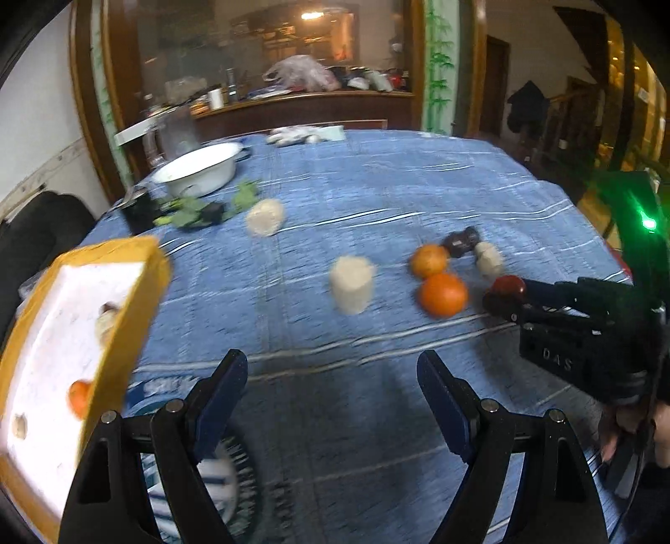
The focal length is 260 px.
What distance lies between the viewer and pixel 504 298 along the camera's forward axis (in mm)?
160

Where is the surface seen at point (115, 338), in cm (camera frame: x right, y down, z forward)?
(-15.9, 4.1, 13.6)

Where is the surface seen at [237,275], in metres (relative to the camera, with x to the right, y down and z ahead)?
(-0.087, -0.007, 0.226)

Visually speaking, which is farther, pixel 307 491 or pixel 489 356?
pixel 489 356

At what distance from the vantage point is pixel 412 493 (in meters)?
0.103

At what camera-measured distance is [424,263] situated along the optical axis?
0.202 metres

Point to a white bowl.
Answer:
[199,169]

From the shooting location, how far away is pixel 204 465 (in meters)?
0.116

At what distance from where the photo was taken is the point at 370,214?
28.2cm

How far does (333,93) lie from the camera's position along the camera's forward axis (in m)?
0.688

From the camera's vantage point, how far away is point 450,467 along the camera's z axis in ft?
0.363

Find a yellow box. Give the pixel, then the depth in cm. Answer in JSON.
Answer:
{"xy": [125, 318], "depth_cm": 15.1}

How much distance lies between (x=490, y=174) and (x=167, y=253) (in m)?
0.519

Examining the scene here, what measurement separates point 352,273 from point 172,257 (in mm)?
206

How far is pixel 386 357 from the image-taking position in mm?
168

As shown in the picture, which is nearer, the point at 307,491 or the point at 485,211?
the point at 307,491

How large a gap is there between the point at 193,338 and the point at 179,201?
232mm

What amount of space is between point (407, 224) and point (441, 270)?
8.6cm

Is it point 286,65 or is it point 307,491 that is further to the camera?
point 286,65
